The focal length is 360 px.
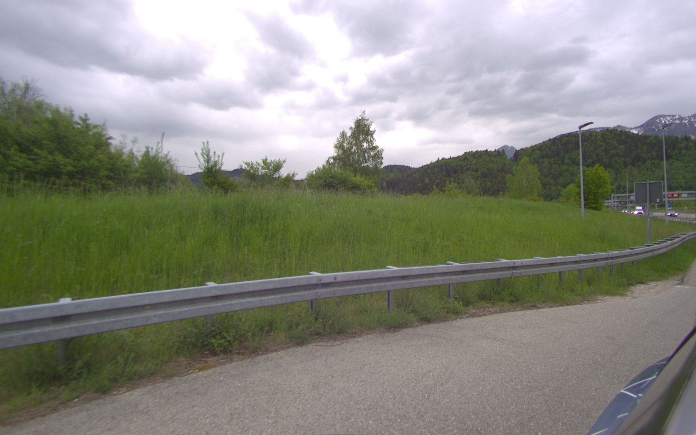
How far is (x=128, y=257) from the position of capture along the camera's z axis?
5.97m

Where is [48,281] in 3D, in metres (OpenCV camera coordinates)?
(-4.12, 0.92, 5.03)

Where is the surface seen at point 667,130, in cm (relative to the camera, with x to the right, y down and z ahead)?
(3365, -827, 3733)

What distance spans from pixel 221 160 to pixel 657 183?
19.2 metres

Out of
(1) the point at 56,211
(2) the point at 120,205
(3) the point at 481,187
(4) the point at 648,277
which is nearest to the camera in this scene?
(1) the point at 56,211

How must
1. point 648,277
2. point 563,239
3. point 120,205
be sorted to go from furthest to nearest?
1. point 563,239
2. point 648,277
3. point 120,205

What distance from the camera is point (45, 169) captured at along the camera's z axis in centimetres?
1022

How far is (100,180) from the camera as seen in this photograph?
11377 mm

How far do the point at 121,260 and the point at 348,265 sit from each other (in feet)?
13.1

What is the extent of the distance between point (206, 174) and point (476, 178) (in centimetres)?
3194

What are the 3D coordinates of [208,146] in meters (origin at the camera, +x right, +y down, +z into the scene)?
(-5.65, -2.70, 15.11)

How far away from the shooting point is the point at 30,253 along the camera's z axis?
532 centimetres

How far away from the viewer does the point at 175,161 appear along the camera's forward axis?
1583cm

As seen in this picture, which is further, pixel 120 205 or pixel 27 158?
pixel 27 158

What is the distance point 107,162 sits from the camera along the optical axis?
12312mm

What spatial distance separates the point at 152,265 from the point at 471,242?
26.3 feet

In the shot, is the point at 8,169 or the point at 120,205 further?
the point at 8,169

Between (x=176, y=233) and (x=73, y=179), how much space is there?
20.6ft

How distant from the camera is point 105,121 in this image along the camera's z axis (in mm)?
13314

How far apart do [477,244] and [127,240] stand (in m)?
8.61

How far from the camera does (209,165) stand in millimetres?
14690

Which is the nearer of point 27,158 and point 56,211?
point 56,211

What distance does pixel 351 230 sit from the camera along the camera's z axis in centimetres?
901
